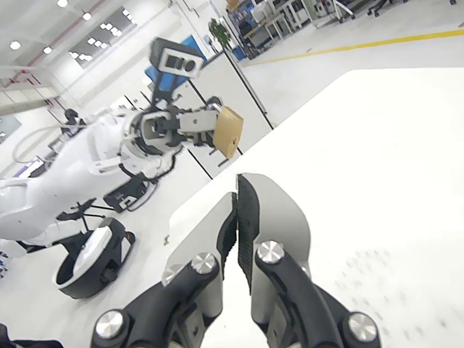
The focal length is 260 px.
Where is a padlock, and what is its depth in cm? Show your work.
Location: (227, 130)
Edges: (214, 129), (241, 136)
Apparent size = √((241 - 214)² + (136 - 129)²) = 28 px
Physical size ≈ 3.0 cm
Depth = focal length × physical size / apparent size = 260 × 3.0 / 28 = 27.9 cm
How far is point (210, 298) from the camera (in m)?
0.086
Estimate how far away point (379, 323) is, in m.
0.214
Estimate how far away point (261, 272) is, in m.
0.084
